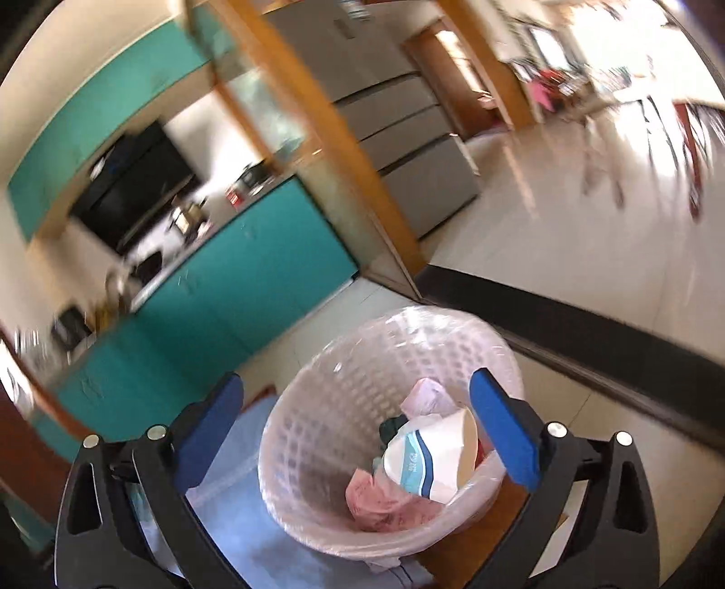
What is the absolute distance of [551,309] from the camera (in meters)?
0.73

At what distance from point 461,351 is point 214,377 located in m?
1.68

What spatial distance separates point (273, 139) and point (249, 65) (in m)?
0.54

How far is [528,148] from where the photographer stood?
205.0 centimetres

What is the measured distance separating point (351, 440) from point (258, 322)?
138.6 cm

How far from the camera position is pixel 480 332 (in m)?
0.24

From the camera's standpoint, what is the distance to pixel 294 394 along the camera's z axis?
33.9 centimetres

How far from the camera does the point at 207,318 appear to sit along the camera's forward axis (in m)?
1.46

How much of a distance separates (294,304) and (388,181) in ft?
3.01

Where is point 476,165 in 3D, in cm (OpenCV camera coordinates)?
(116.2, -128.1, 239.1)

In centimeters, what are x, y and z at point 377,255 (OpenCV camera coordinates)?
(8.9, -18.5, 131.8)

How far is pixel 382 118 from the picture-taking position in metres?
1.41

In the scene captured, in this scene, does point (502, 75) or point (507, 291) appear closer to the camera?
point (507, 291)

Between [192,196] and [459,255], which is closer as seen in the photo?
[459,255]

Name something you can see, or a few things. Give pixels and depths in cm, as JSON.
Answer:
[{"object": "pale wrapper", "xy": [425, 397], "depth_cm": 35.5}, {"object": "crushed paper cup", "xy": [430, 462], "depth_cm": 24.7}]

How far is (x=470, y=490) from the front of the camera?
0.14m

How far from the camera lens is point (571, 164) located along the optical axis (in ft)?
4.52

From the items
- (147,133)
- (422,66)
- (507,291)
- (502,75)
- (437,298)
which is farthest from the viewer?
(422,66)
